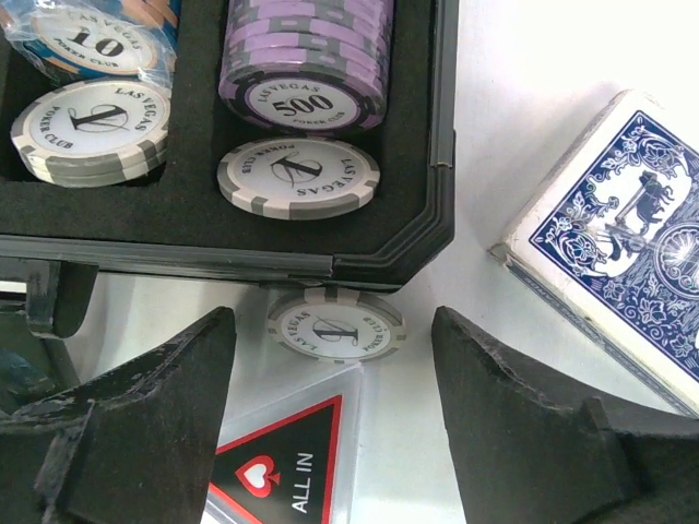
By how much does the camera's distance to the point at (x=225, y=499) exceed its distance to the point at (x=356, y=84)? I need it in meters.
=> Approximately 0.039 metres
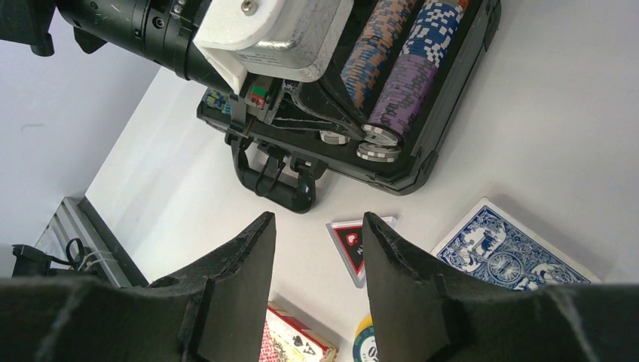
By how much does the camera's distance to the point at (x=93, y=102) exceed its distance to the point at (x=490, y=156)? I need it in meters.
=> Approximately 0.411 metres
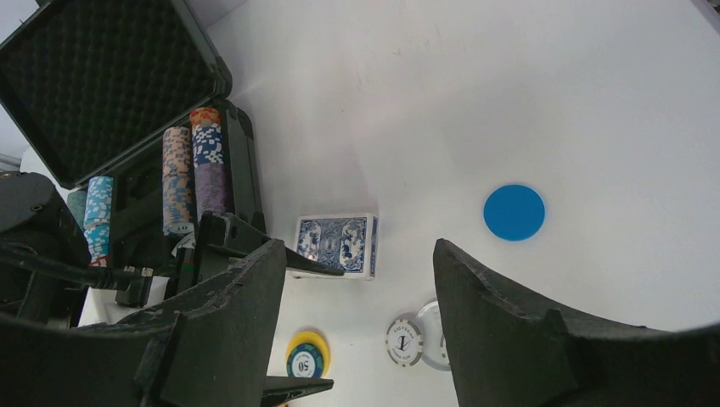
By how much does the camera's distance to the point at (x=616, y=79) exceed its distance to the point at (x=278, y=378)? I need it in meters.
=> Approximately 0.041 metres
